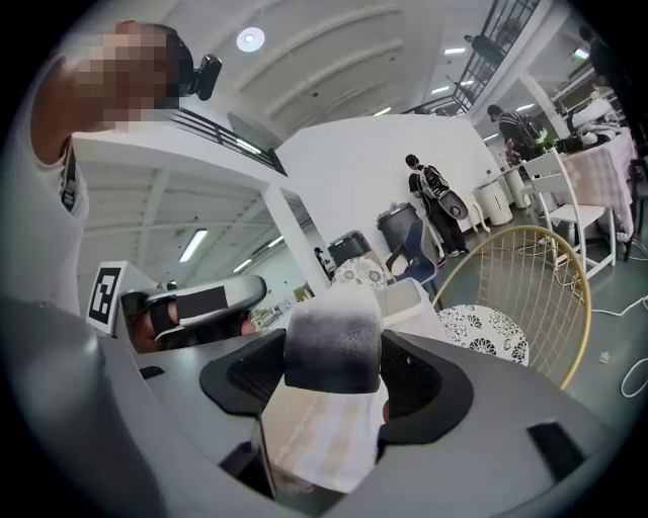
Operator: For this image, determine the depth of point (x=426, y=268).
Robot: 112 cm
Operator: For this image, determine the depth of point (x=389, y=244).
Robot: 214 cm
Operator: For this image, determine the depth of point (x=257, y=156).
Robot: 254 cm
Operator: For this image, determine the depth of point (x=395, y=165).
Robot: 232 cm
